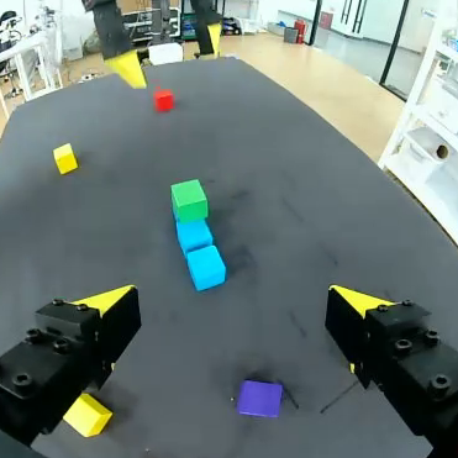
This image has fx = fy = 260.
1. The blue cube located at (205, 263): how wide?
Around 3.2 cm
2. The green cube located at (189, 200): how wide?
Around 3.3 cm
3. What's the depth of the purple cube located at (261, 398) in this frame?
Around 15.9 cm
